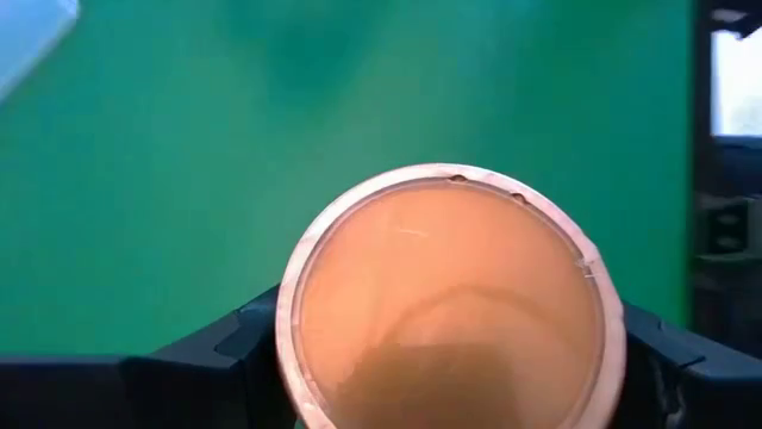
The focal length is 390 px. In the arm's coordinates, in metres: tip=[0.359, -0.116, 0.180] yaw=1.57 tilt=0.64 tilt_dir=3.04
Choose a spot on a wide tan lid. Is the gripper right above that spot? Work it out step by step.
Wide tan lid: at (450, 297)
Going straight down, the gripper lands at: (420, 285)
Error right in the image ≈ 0.002 m
Error up in the image ≈ -0.006 m
Image right, in the arm's axes = (cos(yaw), sin(yaw)) = (cos(1.57), sin(1.57)) = (0.001, 1.000)
Image up, in the arm's axes = (-sin(yaw), cos(yaw)) = (-1.000, 0.001)
Move = error right × image right + error up × image up = 0.002 × (0.001, 1.000) + (-0.006) × (-1.000, 0.001) = (0.006, 0.002) m
Goal = tip + move = (0.359, -0.116) + (0.006, 0.002) = (0.365, -0.114) m
Distance to move = √(0.006² + 0.002²) = 0.006 m
Lined up (within 0.02 m)? 0.006 < 0.02, so yes
